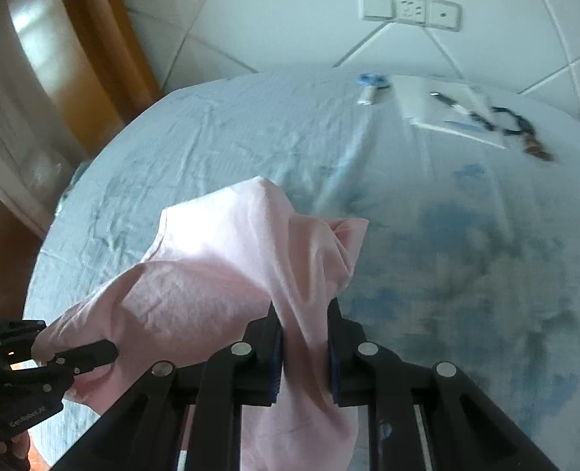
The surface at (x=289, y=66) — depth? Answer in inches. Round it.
around 22 in
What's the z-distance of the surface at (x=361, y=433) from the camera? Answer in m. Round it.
around 0.13 m
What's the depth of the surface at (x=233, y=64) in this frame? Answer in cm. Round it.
around 56 cm
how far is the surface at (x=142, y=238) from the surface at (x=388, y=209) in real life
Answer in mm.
around 299 mm
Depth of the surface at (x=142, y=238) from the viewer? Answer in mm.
around 301 mm
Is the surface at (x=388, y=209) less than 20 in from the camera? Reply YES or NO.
YES
